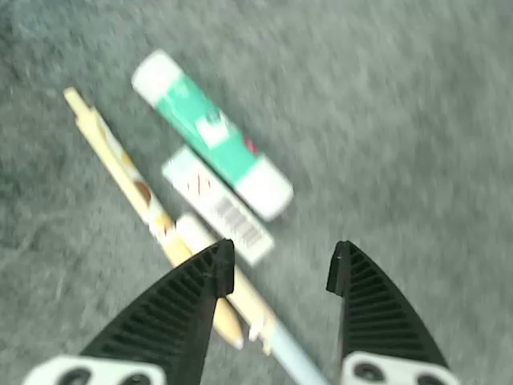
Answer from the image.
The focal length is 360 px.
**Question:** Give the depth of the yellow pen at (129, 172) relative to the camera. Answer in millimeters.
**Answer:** 167 mm

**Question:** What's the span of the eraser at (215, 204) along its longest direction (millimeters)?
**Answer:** 67 mm

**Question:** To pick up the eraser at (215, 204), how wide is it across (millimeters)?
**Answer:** 18 mm

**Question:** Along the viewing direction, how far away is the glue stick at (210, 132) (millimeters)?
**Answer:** 159 mm

